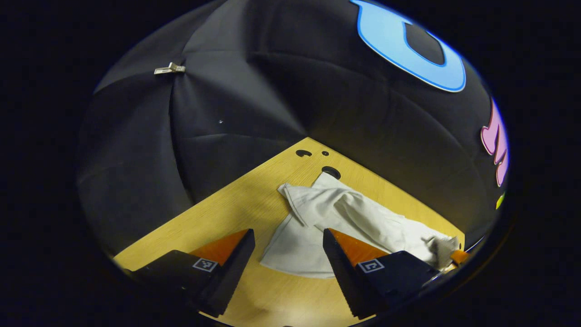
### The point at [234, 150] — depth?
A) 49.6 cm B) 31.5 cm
A) 49.6 cm

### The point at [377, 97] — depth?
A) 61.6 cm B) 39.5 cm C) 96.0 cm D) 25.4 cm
D) 25.4 cm

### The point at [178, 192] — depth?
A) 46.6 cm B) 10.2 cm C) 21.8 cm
A) 46.6 cm

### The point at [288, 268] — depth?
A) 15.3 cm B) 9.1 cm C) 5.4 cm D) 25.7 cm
A) 15.3 cm

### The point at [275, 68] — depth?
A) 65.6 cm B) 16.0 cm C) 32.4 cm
C) 32.4 cm

